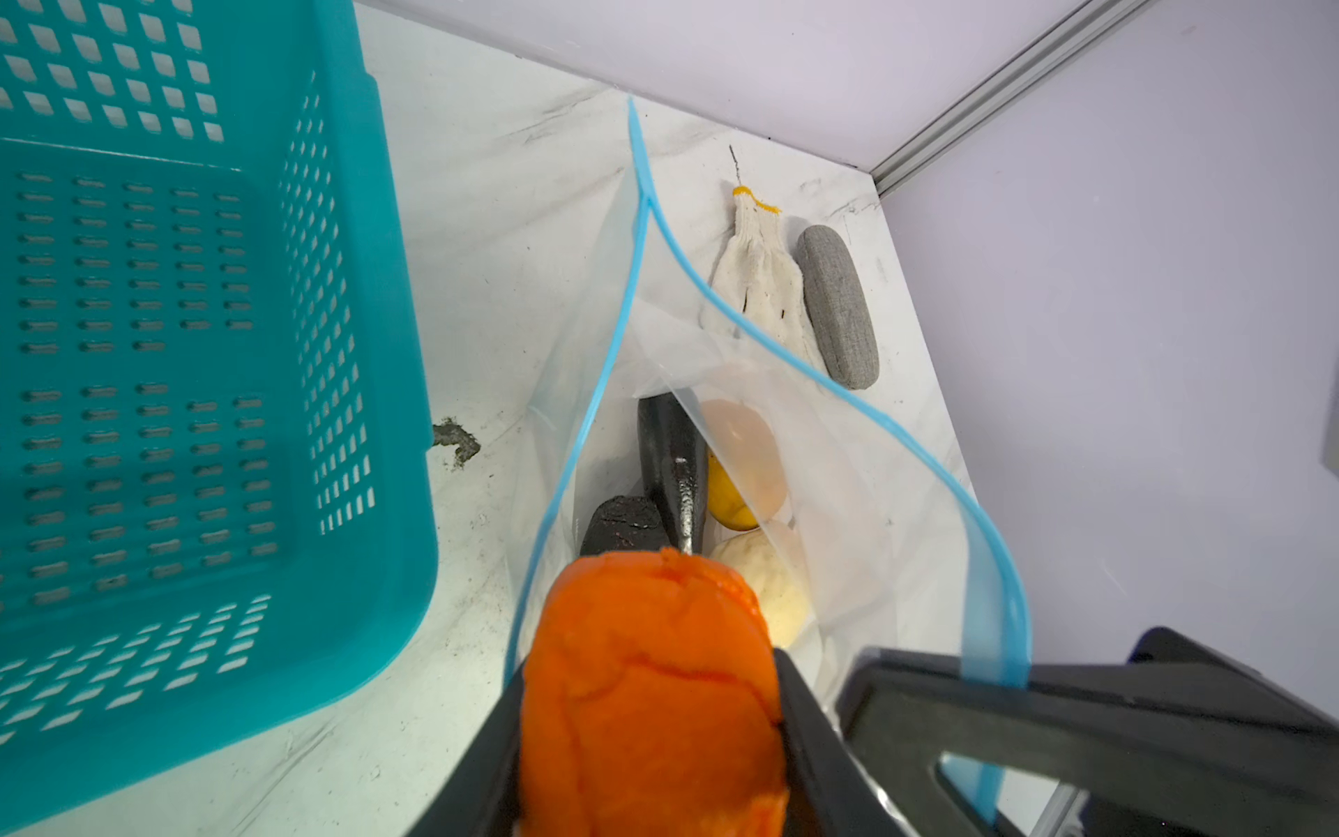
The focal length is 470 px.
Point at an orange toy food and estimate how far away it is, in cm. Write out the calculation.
Pixel: (653, 751)
Endpoints: (525, 692), (778, 692)
Span in pixels = 778 − 525 = 253 px
True span ≈ 3.8 cm
Distance from the camera = focal length × true span ÷ span in pixels = 470 × 3.8 ÷ 253 = 7.1 cm
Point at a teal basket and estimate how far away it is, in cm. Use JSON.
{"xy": [220, 536], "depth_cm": 20.0}
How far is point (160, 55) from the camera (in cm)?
19.2
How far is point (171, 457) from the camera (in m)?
0.198
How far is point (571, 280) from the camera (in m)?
0.334
